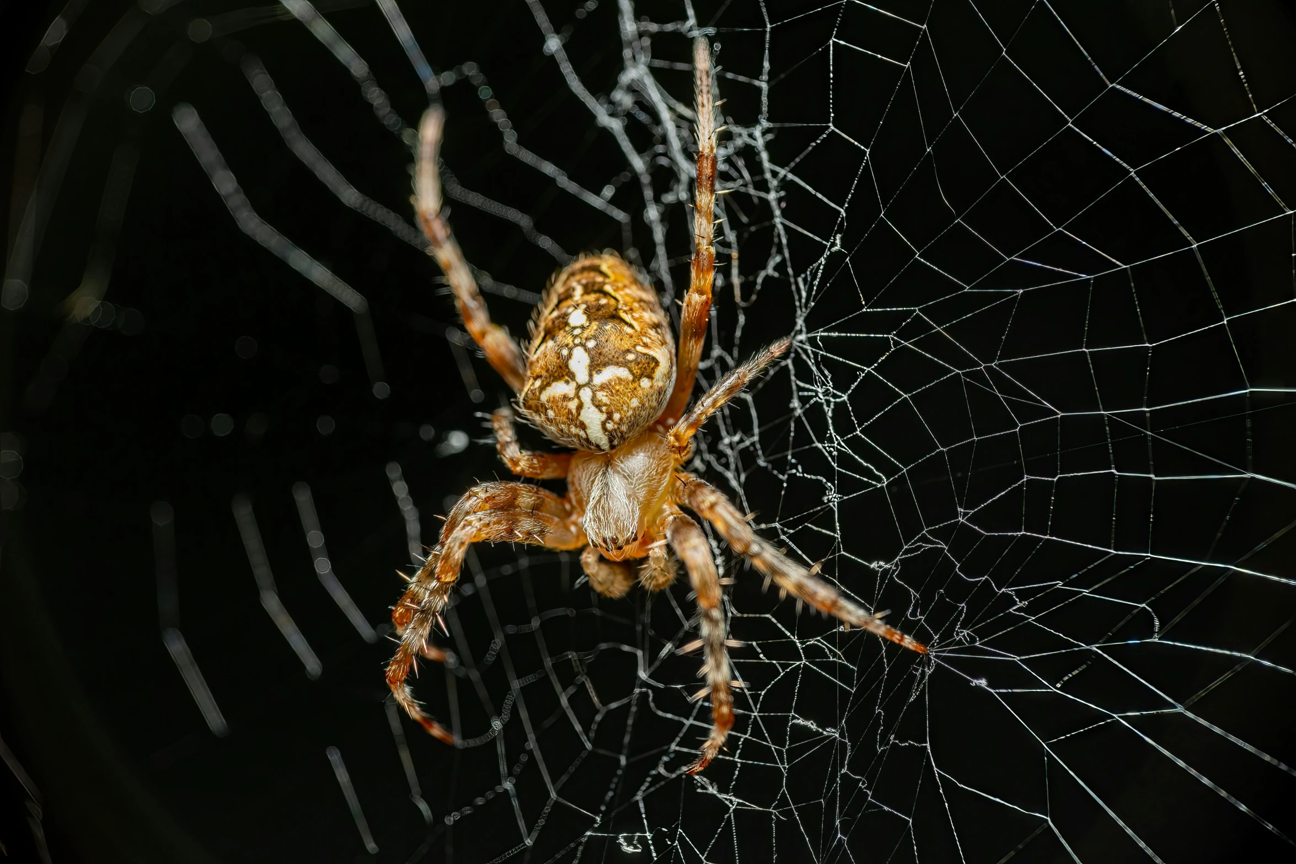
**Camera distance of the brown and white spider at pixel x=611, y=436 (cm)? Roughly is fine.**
4 centimeters.

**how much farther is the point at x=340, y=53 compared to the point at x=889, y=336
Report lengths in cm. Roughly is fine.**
2 centimeters.

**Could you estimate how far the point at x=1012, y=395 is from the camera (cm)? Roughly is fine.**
3 centimeters.

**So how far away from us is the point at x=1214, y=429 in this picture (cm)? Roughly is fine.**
3 centimeters.

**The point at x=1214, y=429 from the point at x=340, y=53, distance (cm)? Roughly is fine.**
5 centimeters.

